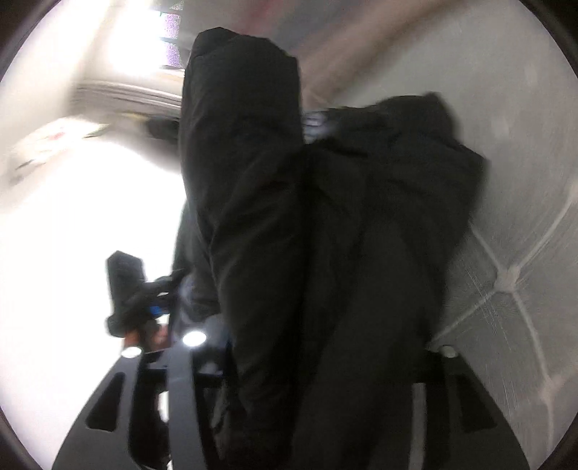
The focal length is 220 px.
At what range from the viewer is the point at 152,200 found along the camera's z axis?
1482 millimetres

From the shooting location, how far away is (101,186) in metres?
1.227

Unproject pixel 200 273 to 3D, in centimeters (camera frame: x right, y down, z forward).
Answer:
(-6.3, 2.2, 14.9)

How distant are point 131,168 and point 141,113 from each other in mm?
679

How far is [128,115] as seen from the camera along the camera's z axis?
1574 millimetres

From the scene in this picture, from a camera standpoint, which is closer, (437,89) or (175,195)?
(437,89)

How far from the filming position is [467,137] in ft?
0.301

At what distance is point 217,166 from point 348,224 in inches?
3.14

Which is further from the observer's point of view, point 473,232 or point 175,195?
point 175,195

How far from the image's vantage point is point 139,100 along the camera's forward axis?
4.896ft

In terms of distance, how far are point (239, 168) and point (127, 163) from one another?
206.9 centimetres

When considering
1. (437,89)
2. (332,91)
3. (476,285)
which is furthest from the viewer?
(332,91)

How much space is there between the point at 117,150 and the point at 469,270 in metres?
2.352

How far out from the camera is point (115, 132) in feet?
5.081

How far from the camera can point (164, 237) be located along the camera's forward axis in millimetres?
1392

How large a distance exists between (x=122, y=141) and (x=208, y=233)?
235.5 centimetres

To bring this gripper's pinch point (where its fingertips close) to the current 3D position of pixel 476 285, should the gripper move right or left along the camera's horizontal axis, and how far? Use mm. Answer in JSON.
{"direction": "right", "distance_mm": 85}

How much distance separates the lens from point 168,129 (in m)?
1.769

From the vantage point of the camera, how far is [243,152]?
4.59 inches

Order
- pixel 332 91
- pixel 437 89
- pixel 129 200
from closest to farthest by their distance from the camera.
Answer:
1. pixel 437 89
2. pixel 332 91
3. pixel 129 200

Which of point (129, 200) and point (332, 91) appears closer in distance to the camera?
point (332, 91)

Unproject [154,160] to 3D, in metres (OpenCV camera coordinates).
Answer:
(-1.264, -0.767, 1.708)

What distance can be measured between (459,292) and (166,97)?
7.806 ft

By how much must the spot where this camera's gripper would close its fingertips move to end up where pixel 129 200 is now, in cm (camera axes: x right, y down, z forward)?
(-121.5, -35.9, 122.2)

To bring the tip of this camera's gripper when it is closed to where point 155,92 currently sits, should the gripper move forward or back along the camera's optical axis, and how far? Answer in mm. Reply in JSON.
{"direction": "forward", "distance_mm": 1350}

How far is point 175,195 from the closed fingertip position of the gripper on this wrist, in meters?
1.840

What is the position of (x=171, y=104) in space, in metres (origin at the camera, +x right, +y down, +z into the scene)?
(-1.122, -1.315, 1.605)
